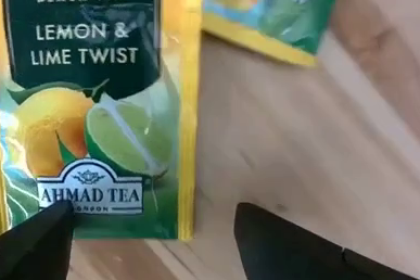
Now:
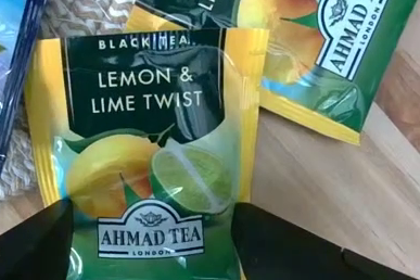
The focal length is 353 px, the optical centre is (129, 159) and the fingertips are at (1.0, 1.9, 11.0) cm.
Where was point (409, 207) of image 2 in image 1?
[357, 131]
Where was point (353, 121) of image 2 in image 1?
[307, 44]
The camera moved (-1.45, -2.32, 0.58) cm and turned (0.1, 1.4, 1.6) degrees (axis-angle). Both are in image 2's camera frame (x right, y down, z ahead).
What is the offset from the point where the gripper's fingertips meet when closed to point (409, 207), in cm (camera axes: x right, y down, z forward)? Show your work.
In image 1: (357, 131)
Lens distortion: small
With the camera's turn undone = (357, 131) rotated by (-0.1, -1.4, -1.6) degrees = (344, 126)
Parallax in y = 126 - 207 = -81 px
Pixels from centre = 126 - 159 = -33 px
Depth = (focal length * move down - pixels from centre * move ahead) / parallax = (353 * (-2.32) - (-33) * 0.58) / (-81) = (-818.96 - (-19.14)) / (-81) = -799.82 / (-81) = 9.9 cm
Right of the camera: about 8.0 cm
Down from the camera: about 1.4 cm
Offset = (right, down, depth) - fingertips = (8.0, 1.4, 9.9) - (1.0, 1.9, 11.0) = (7.0, -0.5, -1.1) cm
If I closed now, would that point be between the fingertips? no
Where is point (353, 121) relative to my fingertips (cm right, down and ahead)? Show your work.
In image 1: (307, 44)
Lens distortion: small
With the camera's turn undone = (307, 44) rotated by (-0.1, -1.4, -1.6) degrees = (293, 41)
Parallax in y = 41 - 121 = -80 px
Pixels from centre = 41 - 159 = -118 px
Depth = (focal length * move down - pixels from centre * move ahead) / parallax = (353 * (-2.32) - (-118) * 0.58) / (-80) = (-818.96 - (-68.44)) / (-80) = -750.52 / (-80) = 9.4 cm
Right of the camera = (x - centre x) * depth / focal length = (353 - 129) * 9.4 / 353 = 6.0 cm
Down from the camera = (y - centre y) * depth / focal length = (121 - 159) * 9.4 / 353 = -1.0 cm
Offset = (right, down, depth) - fingertips = (6.0, -1.0, 9.4) - (1.0, 1.9, 11.0) = (5.0, -2.9, -1.6) cm
If I closed now, would that point be between the fingertips? no
